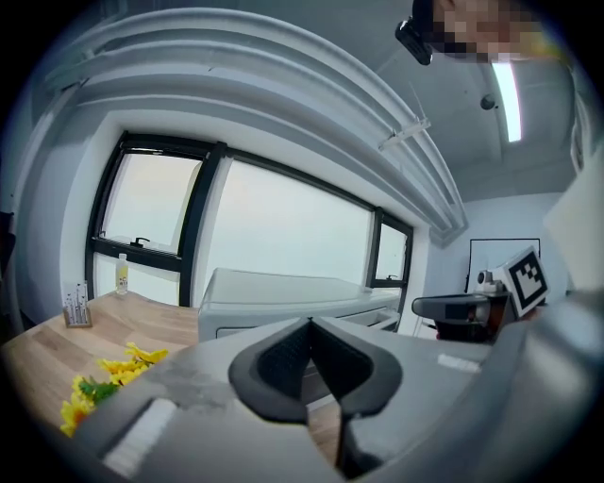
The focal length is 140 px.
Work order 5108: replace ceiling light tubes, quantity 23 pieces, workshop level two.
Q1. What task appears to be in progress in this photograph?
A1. The specific task is unclear, as the gripper does not appear to be holding anything.

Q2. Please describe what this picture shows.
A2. A wide-angle view from a gripper shows a room with large black-framed windows, pipes along the upper wall, a wooden surface with yellow flowers, and a large pale box-like object.

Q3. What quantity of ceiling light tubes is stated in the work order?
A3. 23 pieces

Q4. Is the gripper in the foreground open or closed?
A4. Nearly closed, with the tips together

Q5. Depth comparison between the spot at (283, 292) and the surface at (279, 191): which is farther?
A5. the surface at (279, 191)

